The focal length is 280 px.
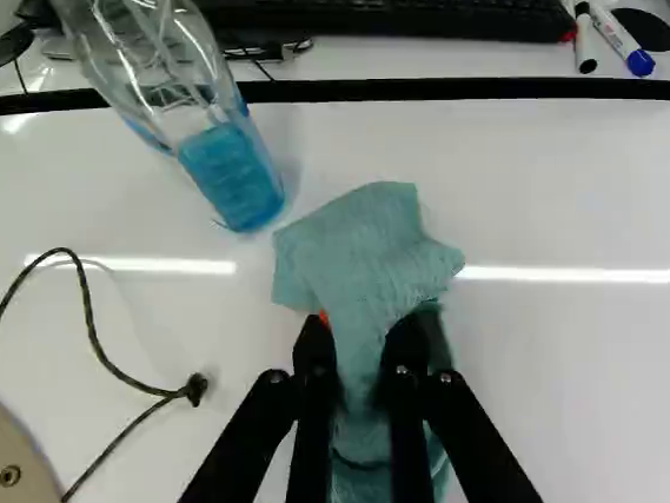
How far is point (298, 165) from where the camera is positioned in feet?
0.891

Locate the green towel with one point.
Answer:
(364, 255)

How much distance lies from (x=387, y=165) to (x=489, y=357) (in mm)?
182

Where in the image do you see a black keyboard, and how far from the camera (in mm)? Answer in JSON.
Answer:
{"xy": [384, 4], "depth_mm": 311}

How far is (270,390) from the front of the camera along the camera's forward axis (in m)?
0.119

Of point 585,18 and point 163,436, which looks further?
point 585,18

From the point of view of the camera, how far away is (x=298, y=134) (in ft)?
0.943

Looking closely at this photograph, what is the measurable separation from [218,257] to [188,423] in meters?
0.119

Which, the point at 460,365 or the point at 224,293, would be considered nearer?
the point at 460,365

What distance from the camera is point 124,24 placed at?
13.1 cm

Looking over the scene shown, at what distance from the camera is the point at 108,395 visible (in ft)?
0.660

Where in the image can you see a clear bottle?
(232, 178)

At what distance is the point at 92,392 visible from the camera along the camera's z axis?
0.667ft

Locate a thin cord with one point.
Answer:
(101, 352)

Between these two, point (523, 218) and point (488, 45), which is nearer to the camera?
point (523, 218)

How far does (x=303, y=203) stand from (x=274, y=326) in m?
0.109

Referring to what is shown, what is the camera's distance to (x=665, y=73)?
0.278 metres

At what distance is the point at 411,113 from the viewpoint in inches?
11.27

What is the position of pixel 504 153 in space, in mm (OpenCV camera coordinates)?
(161, -93, 257)

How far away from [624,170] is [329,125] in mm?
284

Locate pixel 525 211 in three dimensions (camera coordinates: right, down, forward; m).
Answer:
(0.165, -0.035, 0.231)
